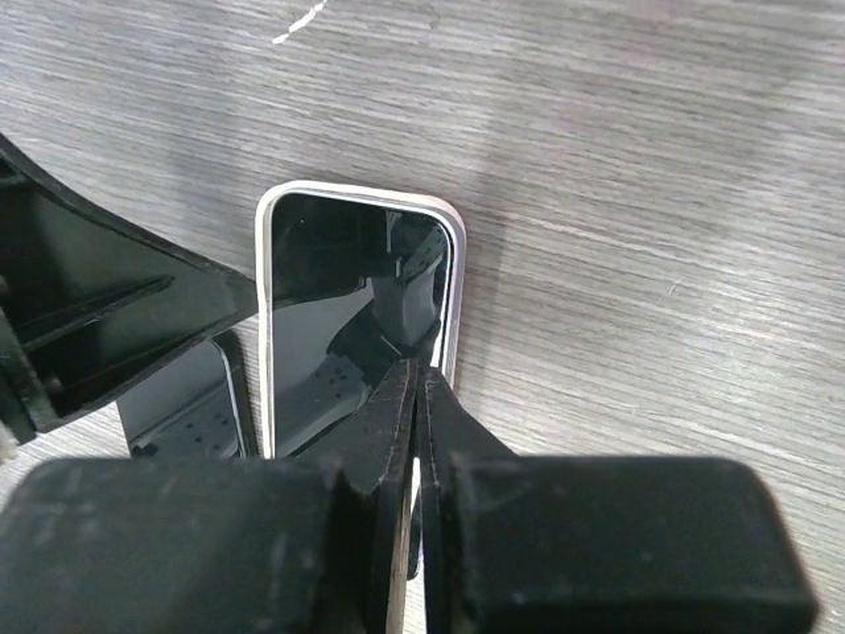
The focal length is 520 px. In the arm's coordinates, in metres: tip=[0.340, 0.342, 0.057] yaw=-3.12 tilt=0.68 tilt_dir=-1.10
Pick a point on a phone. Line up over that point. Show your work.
Phone: pixel (359, 264)
Going straight down, the gripper lands at: (449, 343)
Gap right in the picture ≈ -0.032 m
Gap up in the picture ≈ 0.026 m
Picture right, in the arm's axes = (cos(yaw), sin(yaw)) = (cos(-3.12), sin(-3.12)) = (-1.000, -0.022)
Picture up, in the arm's axes = (-sin(yaw), cos(yaw)) = (0.022, -1.000)
Move = gap right × picture right + gap up × picture up = -0.032 × (-1.000, -0.022) + 0.026 × (0.022, -1.000) = (0.033, -0.025) m
New position = tip + move = (0.340, 0.342) + (0.033, -0.025) = (0.373, 0.317) m
Length of the move = √(0.033² + (-0.025)²) = 0.041 m
Lined up to begin with (within 0.02 m)? 0.041 ≥ 0.02, so no
